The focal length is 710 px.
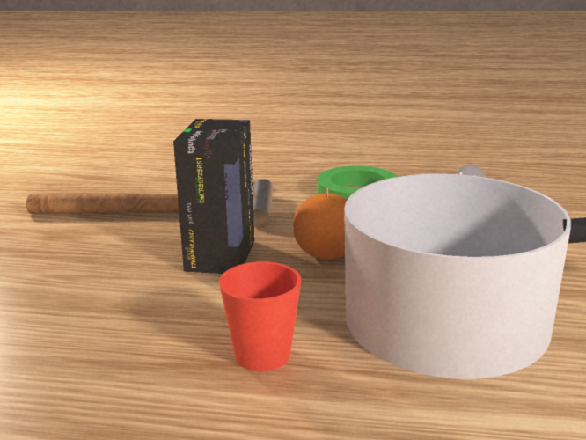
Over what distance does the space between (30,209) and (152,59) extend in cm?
115.3

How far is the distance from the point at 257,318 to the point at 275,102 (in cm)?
98.6

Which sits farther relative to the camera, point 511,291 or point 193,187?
point 193,187

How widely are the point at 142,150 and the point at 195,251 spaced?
0.481 m

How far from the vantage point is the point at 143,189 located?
1041 mm

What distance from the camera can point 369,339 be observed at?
25.29 inches

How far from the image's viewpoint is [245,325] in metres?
0.598

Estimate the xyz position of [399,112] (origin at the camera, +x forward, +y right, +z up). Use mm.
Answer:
(1429, 213, 216)

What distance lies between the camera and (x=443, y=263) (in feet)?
1.860

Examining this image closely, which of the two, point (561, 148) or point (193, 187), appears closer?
point (193, 187)

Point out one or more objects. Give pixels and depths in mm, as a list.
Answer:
- box (215,194): 755 mm
- pot (459,293): 575 mm
- cup (260,318): 591 mm
- hammer (139,203): 944 mm

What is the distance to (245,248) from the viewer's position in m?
0.816

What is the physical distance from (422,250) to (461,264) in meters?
0.209

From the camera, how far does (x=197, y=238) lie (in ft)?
2.555

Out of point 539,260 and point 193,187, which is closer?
point 539,260

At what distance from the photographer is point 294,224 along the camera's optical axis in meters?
0.808

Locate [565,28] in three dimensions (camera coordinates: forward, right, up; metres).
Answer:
(2.422, 0.926, 0.651)

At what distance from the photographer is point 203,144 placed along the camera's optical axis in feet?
2.410
